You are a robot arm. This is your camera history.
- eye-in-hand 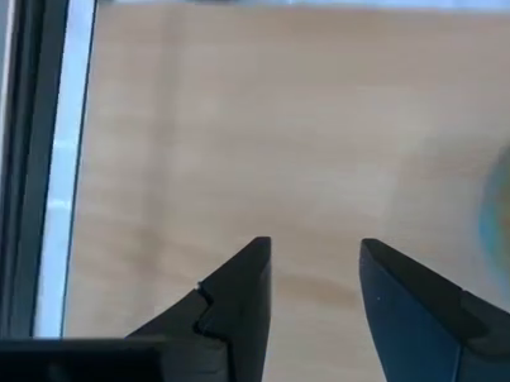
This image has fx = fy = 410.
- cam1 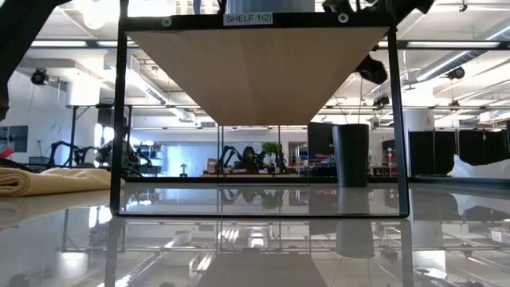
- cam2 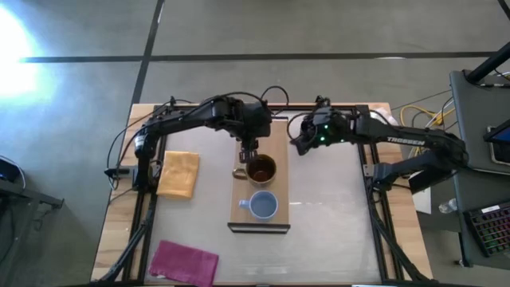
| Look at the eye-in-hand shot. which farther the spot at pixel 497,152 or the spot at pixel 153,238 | The spot at pixel 153,238. |
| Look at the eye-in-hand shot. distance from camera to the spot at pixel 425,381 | 0.068 meters. |
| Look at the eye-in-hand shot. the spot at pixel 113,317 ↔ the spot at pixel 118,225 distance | 0.048 meters. |
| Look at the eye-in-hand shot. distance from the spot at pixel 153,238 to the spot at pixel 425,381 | 0.171 meters. |
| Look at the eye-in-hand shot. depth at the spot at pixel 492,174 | 0.190 meters. |
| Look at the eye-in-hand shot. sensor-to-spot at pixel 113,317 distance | 0.221 meters. |
